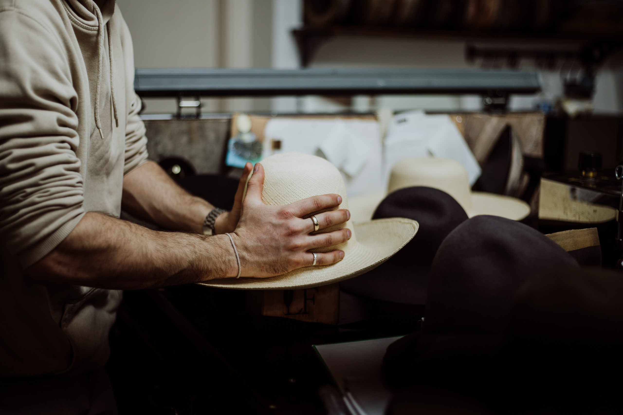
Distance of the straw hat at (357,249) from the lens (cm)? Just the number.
120.6
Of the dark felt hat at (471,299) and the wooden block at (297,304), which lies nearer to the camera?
dark felt hat
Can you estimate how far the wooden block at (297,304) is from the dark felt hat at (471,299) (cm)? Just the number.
33.4
